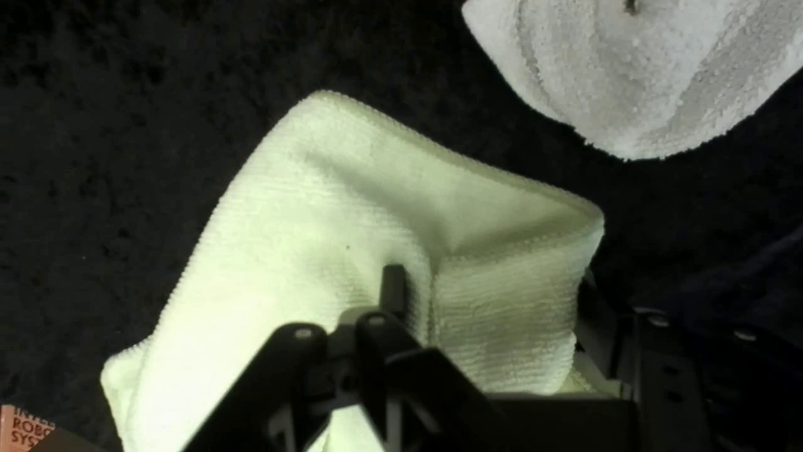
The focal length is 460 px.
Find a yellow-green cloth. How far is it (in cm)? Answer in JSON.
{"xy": [295, 250], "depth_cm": 16.9}
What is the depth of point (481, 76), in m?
0.171
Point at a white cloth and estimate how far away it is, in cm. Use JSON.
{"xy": [640, 79], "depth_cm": 13.1}
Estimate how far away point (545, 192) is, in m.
0.168
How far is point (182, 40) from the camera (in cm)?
18.2
